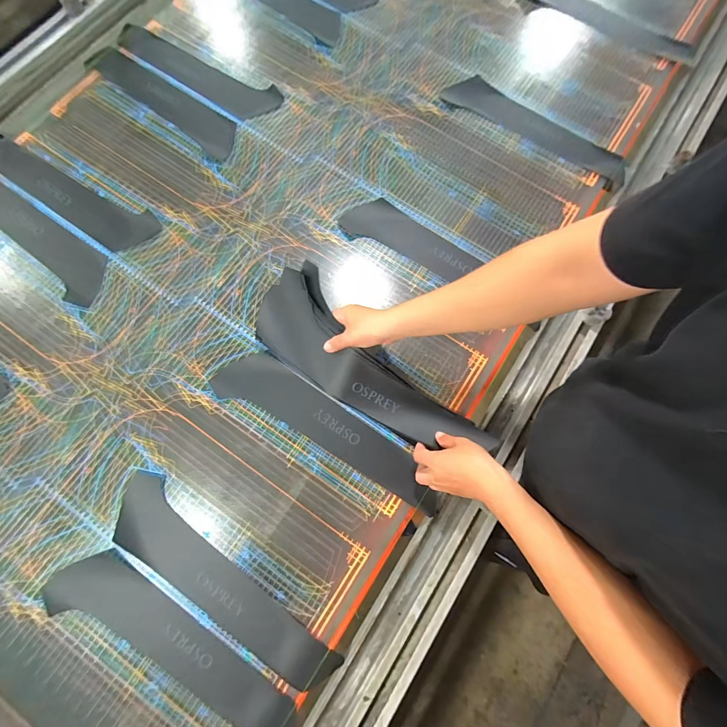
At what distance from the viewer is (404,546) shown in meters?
0.549

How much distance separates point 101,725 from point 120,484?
0.334m

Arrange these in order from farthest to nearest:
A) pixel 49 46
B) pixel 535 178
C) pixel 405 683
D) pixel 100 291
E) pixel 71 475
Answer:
1. pixel 49 46
2. pixel 535 178
3. pixel 100 291
4. pixel 71 475
5. pixel 405 683

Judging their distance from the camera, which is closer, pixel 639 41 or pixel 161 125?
pixel 161 125

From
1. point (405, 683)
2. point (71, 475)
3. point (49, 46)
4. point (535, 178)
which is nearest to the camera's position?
point (405, 683)

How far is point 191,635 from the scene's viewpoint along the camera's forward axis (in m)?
0.512

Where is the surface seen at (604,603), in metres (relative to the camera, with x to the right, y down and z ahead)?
(0.223, 0.222, 0.306)

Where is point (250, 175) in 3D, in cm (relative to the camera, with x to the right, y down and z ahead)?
(-23.6, -39.3, 69.1)

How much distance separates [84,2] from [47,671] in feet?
4.322

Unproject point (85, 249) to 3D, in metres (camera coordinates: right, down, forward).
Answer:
(-0.547, -0.224, 0.651)

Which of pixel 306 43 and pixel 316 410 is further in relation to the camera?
pixel 306 43

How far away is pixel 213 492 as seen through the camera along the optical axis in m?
0.554

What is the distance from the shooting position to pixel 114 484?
1.831 ft

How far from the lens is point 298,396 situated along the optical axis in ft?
1.954

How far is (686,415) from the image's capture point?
0.230 meters

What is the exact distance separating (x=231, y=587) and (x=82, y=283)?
0.616 metres

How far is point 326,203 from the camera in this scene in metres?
0.681

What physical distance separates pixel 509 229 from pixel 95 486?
0.900 metres

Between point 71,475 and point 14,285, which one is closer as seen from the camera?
point 71,475

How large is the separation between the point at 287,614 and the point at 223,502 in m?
0.206

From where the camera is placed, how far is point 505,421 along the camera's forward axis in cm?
59.5

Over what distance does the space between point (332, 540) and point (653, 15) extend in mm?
1538

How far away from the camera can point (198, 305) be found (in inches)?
24.78
